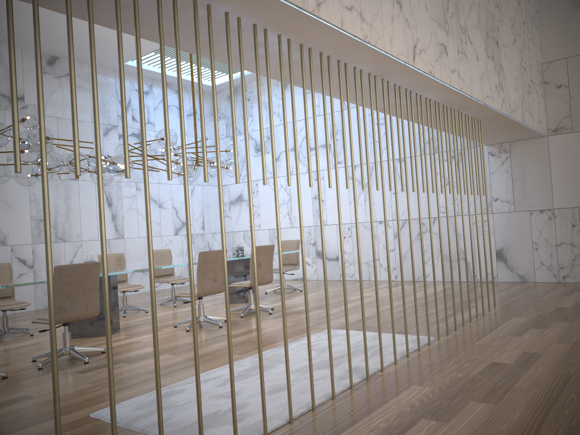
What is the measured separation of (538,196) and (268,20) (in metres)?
7.16

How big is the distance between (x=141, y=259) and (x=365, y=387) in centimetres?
867

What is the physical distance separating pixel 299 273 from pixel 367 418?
347 inches

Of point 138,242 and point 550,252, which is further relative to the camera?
point 138,242

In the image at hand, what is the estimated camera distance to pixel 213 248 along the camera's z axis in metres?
13.2

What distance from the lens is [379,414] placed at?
3.12m

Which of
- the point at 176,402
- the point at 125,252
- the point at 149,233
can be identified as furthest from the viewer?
the point at 125,252

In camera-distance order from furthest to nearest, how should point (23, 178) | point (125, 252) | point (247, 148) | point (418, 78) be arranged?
point (125, 252) > point (23, 178) > point (418, 78) > point (247, 148)

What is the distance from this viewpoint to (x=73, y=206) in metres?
10.2

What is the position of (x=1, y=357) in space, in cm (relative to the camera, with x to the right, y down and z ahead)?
(-317, 154, 551)

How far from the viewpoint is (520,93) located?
7239 millimetres

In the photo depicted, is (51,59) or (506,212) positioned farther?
(51,59)

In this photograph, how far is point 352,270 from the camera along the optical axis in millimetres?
10995

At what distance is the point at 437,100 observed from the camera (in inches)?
217

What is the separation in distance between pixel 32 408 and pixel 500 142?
8.18m

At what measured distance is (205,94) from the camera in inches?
524

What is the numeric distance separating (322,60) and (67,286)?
3.31 metres

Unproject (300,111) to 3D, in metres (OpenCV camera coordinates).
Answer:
(0.25, -2.49, 11.78)

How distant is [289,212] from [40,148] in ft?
33.1

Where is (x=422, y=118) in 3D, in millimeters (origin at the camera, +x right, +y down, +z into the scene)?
(1325, -990, 5032)

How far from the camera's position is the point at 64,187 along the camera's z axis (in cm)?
1007

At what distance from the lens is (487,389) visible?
3455 millimetres

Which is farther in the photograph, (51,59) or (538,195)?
(51,59)
